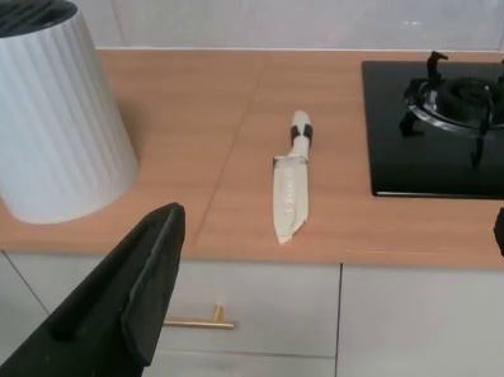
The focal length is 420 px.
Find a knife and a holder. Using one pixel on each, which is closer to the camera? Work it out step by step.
Knife: pixel (292, 191), depth: about 49.0 cm
Holder: pixel (36, 114), depth: about 39.4 cm
Comparison: 39.4 < 49.0
Answer: holder
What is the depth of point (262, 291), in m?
0.504
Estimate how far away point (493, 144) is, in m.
0.588
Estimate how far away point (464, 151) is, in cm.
57.2
